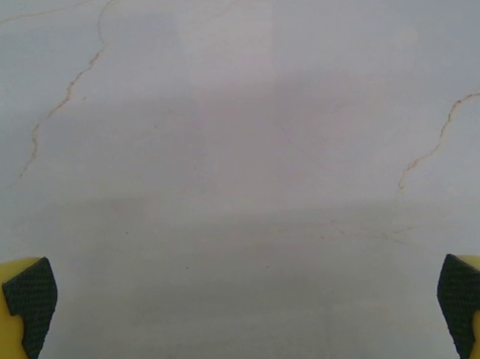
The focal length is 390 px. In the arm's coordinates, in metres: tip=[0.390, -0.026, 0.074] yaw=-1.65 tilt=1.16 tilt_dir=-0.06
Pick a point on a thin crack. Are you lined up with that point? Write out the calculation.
Thin crack: pixel (460, 102)
Where the gripper would land if lowered vertically: (257, 337)
Gap right in the picture ≈ 0.108 m
Gap up in the picture ≈ 0.106 m
Picture right, in the arm's axes = (cos(yaw), sin(yaw)) = (cos(-1.65), sin(-1.65)) = (-0.079, -0.997)
Picture up, in the arm's axes = (-sin(yaw), cos(yaw)) = (0.997, -0.079)
Move = gap right × picture right + gap up × picture up = 0.108 × (-0.079, -0.997) + 0.106 × (0.997, -0.079) = (0.097, -0.116) m
Target = tip + move = (0.390, -0.026) + (0.097, -0.116) = (0.487, -0.142) m
Length of the move = √(0.097² + (-0.116)²) = 0.151 m
Lined up (within 0.02 m)? 0.151 ≥ 0.02, so no
